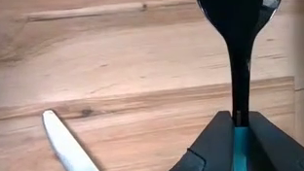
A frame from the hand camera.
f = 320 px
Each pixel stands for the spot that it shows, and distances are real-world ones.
The point at (273,145) lies at a distance from the point at (71,13) of about 11 cm.
Seen from the camera, the point at (8,111) lies at a depth of 17 cm.
The camera sees the point at (20,31) at a depth of 16 cm.
The point at (71,13) sits 15 cm from the camera.
The depth of the point at (273,145) is 8 cm.
The depth of the point at (163,79) is 16 cm.
